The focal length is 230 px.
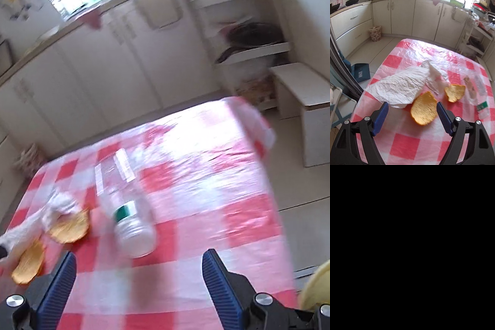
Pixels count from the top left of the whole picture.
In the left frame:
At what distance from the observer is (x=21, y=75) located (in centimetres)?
117.5

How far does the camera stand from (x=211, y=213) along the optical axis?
256 mm

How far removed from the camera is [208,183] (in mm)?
292

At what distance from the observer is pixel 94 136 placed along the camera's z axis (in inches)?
58.67

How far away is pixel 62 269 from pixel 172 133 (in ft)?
1.130

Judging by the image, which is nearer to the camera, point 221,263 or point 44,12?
point 221,263

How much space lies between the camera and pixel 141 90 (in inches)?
50.37

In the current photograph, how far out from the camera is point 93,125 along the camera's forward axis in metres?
1.439

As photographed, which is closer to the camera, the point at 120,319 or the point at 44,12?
the point at 120,319

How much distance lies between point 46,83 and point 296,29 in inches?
52.87

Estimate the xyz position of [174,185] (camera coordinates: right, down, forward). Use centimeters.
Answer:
(1.3, 2.8, 31.3)

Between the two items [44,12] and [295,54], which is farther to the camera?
[44,12]

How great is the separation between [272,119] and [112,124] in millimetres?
934

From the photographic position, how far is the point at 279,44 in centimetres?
84.3

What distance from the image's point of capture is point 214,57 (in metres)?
1.101

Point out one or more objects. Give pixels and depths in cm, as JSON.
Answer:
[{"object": "bottle", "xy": [130, 216], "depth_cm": 23.8}, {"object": "peels", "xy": [69, 227], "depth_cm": 32.2}]

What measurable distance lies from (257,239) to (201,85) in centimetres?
116.1

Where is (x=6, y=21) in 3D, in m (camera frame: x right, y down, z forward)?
(-1.228, -1.259, 1.314)
